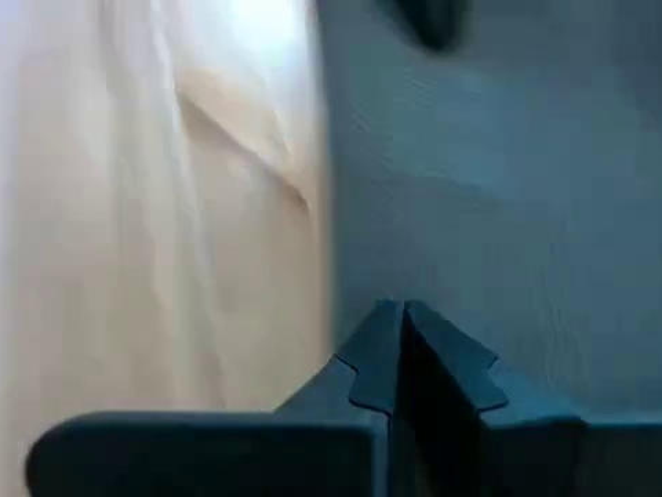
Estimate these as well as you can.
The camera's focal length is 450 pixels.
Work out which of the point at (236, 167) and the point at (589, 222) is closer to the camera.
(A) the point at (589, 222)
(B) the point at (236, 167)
(A)
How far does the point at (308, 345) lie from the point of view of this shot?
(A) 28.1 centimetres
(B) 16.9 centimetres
(B)
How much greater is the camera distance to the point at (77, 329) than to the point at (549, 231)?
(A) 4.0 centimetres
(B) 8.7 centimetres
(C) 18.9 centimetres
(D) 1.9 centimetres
(A)
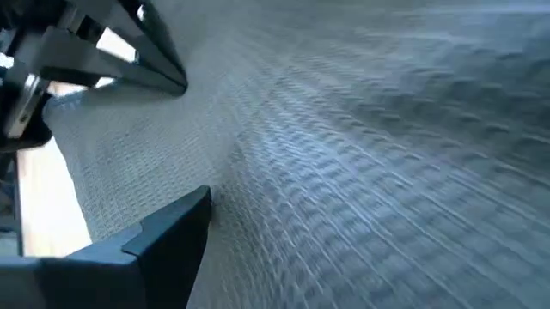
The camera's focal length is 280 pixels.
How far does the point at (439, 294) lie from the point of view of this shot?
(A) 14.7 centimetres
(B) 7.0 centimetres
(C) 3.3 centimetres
(B)
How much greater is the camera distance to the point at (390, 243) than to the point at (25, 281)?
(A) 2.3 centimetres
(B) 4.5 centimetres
(B)
